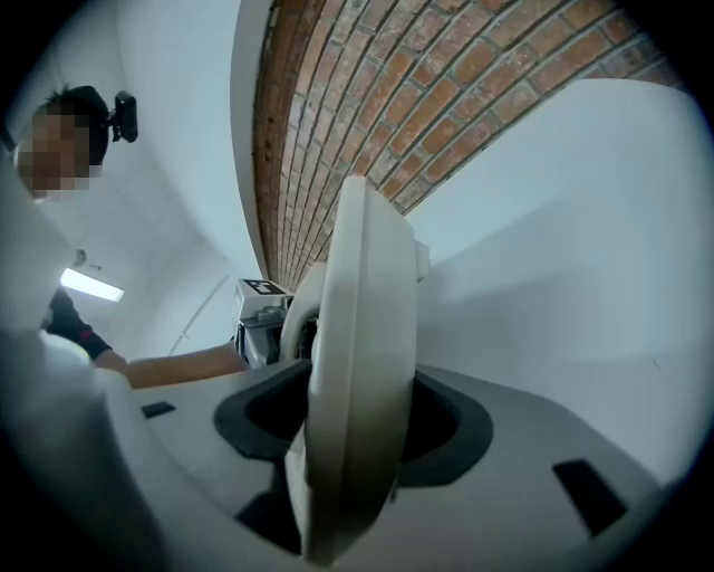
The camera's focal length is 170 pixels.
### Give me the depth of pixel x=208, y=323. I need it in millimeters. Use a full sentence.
Pixel x=208, y=323 is at a depth of 2215 mm.

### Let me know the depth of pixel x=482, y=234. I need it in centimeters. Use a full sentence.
Relative to the camera, pixel x=482, y=234 sits at a depth of 21.8 cm.

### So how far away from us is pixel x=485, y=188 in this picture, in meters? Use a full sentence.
The camera sees pixel x=485, y=188 at a depth of 0.234 m.

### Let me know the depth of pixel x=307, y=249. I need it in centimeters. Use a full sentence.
From the viewpoint of this photo, pixel x=307, y=249 is 112.6 cm away.

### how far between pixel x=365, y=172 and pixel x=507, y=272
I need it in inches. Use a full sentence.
The straight-line distance between pixel x=365, y=172 and pixel x=507, y=272 is 19.6 in.

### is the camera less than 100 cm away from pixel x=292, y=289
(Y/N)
N

